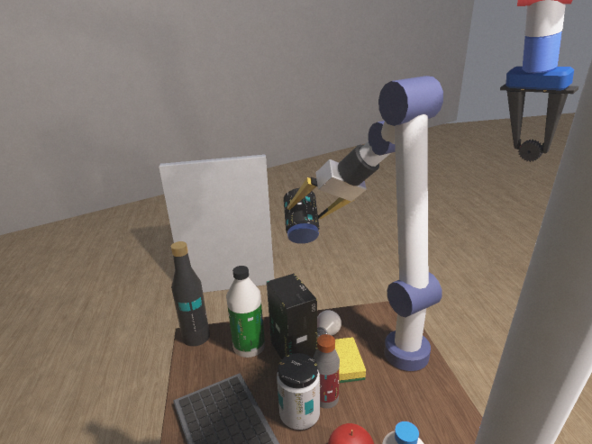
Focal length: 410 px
camera range to pixel (378, 425)	69.0 cm.
camera distance pixel (326, 299) minus the jar at (298, 391)	157.9 cm.
depth at the sponge at (350, 360)	78.6 cm.
camera range to pixel (132, 271)	252.3 cm.
measured depth of pixel (436, 366)	80.2 cm.
